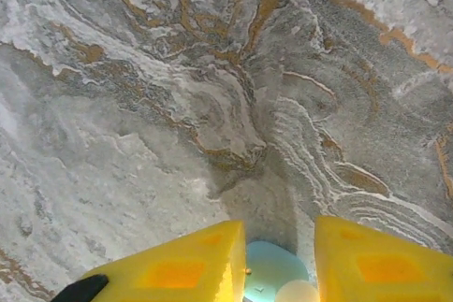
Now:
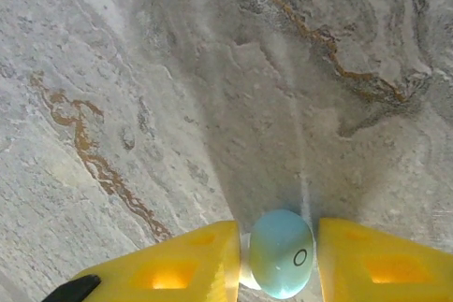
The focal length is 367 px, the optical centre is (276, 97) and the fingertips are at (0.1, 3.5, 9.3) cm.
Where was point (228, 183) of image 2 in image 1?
[124, 251]
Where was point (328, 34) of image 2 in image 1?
[190, 123]
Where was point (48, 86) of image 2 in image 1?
out of view
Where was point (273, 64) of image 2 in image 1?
[151, 149]
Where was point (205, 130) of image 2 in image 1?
[99, 208]
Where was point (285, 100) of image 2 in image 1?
[164, 176]
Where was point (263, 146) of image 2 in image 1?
[150, 215]
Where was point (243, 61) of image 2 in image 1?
[126, 148]
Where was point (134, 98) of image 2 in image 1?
[30, 188]
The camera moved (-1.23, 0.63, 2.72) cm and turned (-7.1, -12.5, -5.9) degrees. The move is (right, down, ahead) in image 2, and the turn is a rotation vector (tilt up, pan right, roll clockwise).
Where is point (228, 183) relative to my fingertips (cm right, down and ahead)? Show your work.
Match in image 1: (124, 251)
Lens distortion: small
With the camera's turn undone = (124, 251) rotated by (7.1, 12.5, 5.9) degrees = (204, 181)
Parallax in x = 204 − 228 = -24 px
Pixels from centre = 204 − 276 = -72 px
Depth = (focal length × move right − pixels from centre × move ahead) / parallax = (367 × (-1.23) − (-72) × 2.72) / (-24) = (-451.41 − (-195.84)) / (-24) = -255.57 / (-24) = 10.6 cm
Right of the camera = (x − centre x) × depth / focal length = (228 − 276) × 10.6 / 367 = -1.4 cm
Down from the camera = (y − centre y) × depth / focal length = (183 − 97) × 10.6 / 367 = 2.5 cm
From the fingertips = (right, down, depth) − fingertips = (-1.4, 2.5, 10.6) − (0.1, 3.5, 9.3) = (-1.5, -1.0, 1.3) cm
Is that point where the fingertips would close? no
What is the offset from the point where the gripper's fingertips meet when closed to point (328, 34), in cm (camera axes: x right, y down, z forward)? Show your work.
Match in image 1: (190, 123)
Lens distortion: small
With the camera's turn undone = (190, 123) rotated by (7.1, 12.5, 5.9) degrees = (272, 73)
Parallax in x = 272 − 328 = -56 px
Pixels from centre = 272 − 276 = -4 px
Depth = (focal length × move right − pixels from centre × move ahead) / parallax = (367 × (-1.23) − (-4) × 2.72) / (-56) = (-451.41 − (-10.88)) / (-56) = -440.53 / (-56) = 7.9 cm
Right of the camera = (x − centre x) × depth / focal length = (328 − 276) × 7.9 / 367 = 1.1 cm
Down from the camera = (y − centre y) × depth / focal length = (34 − 97) × 7.9 / 367 = -1.4 cm
From the fingertips = (right, down, depth) − fingertips = (1.1, -1.4, 7.9) − (0.1, 3.5, 9.3) = (1.0, -4.9, -1.4) cm
Is that point where the fingertips would close? no
